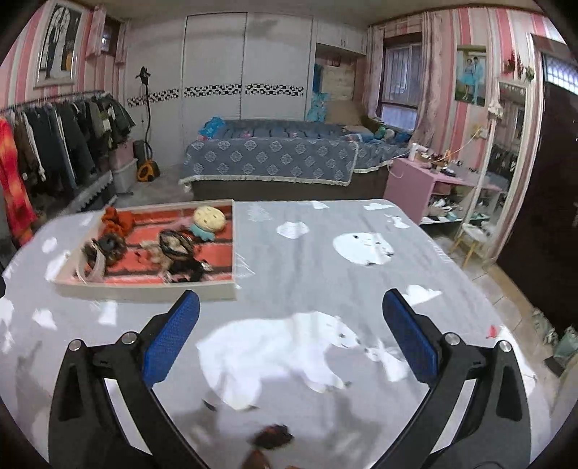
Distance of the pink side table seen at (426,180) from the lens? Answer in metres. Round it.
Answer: Close to 1.43 metres.
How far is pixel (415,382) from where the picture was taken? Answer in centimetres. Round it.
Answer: About 18 centimetres.
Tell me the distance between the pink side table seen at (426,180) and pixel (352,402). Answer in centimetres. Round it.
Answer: I get 169 centimetres.
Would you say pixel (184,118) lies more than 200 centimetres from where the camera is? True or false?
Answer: True
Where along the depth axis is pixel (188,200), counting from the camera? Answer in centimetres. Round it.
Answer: Maybe 224 centimetres.
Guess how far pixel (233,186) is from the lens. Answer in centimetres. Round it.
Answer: I'd say 160 centimetres.
